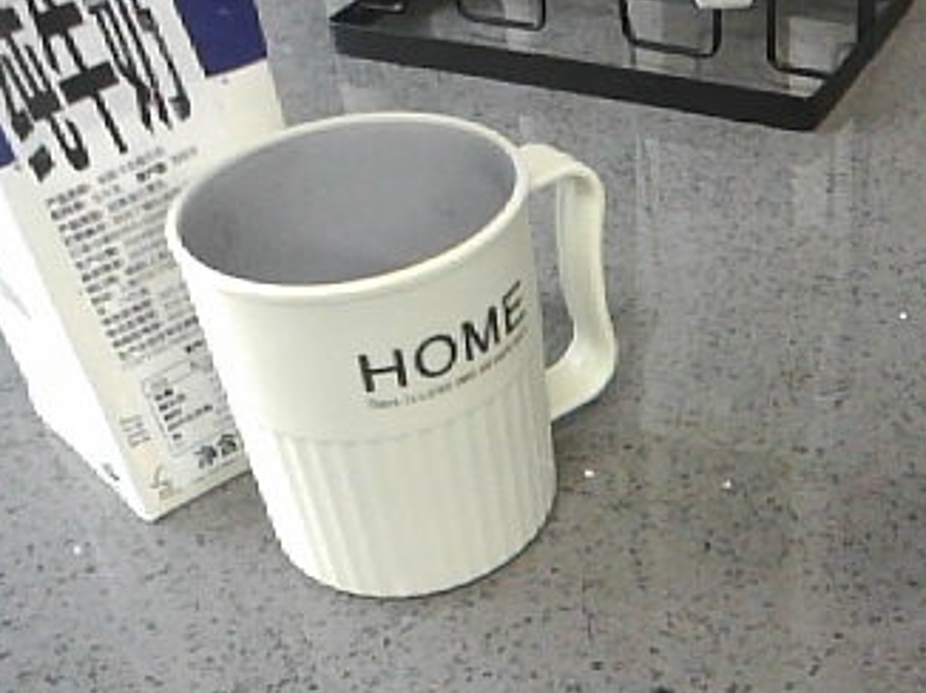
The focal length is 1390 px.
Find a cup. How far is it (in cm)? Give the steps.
Pixel: (356, 225)
Edge pixels: (349, 116), (510, 556)
Size in the image = √((510 - 349)² + (556 - 116)²) = 469 px
Actual size ≈ 12.1 cm
Depth = focal length · actual size / size in the image = 1390 · 12.1 / 469 = 35.9 cm
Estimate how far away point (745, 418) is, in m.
0.403
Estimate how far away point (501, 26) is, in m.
0.607
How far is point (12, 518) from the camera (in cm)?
39.2
